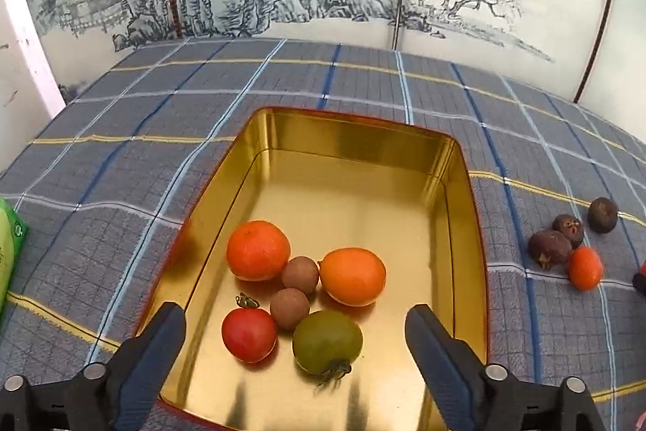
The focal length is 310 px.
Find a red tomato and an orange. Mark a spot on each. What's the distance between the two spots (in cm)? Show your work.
Red tomato: pixel (248, 329), depth ≈ 15.8 cm
Orange: pixel (353, 274), depth ≈ 17.4 cm
Offset across the image ≈ 6.4 cm
Depth offset = 17.4 - 15.8 = 1.6 cm
Distance = √(offset across the image² + depth offset²) = √(6.4² + 1.6²) = 6.6 cm
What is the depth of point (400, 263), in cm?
21.4
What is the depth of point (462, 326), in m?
0.17
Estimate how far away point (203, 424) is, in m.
0.11
